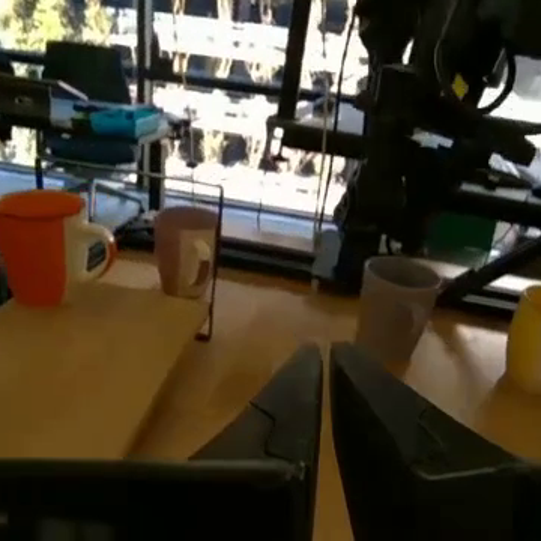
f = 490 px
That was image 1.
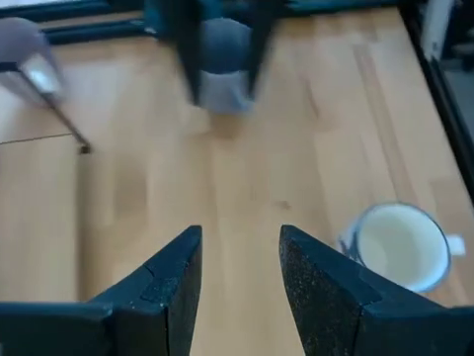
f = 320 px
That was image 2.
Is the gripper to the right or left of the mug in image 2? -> Left
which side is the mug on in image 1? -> Left
